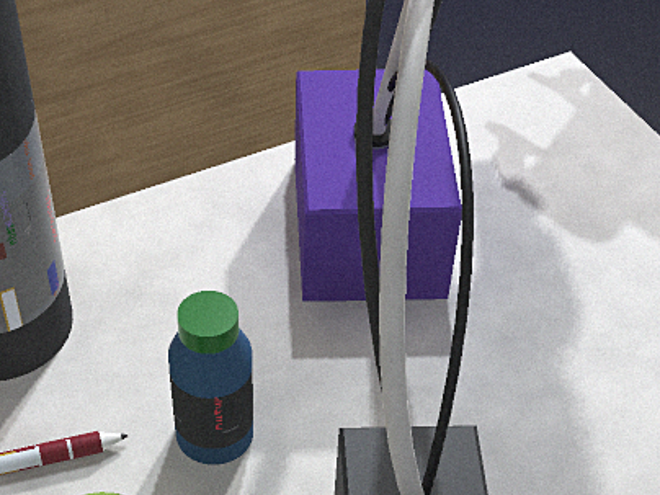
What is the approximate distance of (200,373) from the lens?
59.4 centimetres

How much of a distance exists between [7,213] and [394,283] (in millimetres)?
223

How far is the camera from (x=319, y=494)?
0.635 metres

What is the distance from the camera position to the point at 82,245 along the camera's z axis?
75.5 cm

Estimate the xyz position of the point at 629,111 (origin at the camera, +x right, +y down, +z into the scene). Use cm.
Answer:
(20.5, -9.3, 86.3)

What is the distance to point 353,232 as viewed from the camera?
688mm

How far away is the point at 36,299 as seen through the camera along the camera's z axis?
653 mm

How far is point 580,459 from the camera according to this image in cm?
65.8

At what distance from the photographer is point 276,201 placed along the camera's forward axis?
0.789 m

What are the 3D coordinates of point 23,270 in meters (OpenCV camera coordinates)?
(-0.161, 0.012, 0.632)

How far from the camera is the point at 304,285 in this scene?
2.350ft

